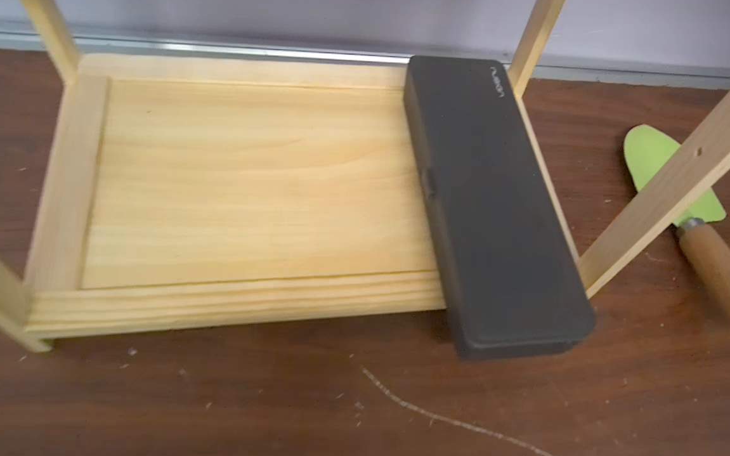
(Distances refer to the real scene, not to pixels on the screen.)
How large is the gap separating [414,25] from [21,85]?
28.9 centimetres

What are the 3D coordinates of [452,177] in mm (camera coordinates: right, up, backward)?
(51, 25, -252)

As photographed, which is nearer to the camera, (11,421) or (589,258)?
(11,421)

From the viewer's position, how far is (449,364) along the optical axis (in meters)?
0.235

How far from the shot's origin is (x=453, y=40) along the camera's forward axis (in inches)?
16.07

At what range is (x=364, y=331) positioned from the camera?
241 millimetres

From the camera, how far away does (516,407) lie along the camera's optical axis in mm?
225

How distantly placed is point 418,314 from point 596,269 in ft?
0.352

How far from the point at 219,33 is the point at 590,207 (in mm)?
321

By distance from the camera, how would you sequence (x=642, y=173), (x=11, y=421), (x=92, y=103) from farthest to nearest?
(x=642, y=173)
(x=92, y=103)
(x=11, y=421)

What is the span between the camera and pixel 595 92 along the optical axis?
0.389 metres

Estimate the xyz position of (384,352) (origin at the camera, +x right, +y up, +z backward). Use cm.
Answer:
(1.1, -6.8, -23.5)

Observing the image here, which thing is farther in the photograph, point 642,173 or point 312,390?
point 642,173

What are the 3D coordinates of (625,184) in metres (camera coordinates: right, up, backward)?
(0.204, 0.030, -0.332)

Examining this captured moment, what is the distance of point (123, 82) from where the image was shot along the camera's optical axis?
0.298m

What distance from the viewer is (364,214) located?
0.260m

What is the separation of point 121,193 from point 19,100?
12.0 centimetres

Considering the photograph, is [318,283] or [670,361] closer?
[318,283]

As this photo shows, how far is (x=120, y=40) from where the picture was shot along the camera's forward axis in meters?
0.369

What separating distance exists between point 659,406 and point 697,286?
3.96 inches

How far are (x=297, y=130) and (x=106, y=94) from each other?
11.6 cm

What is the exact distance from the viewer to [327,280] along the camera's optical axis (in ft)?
0.761

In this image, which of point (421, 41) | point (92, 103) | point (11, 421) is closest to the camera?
point (11, 421)
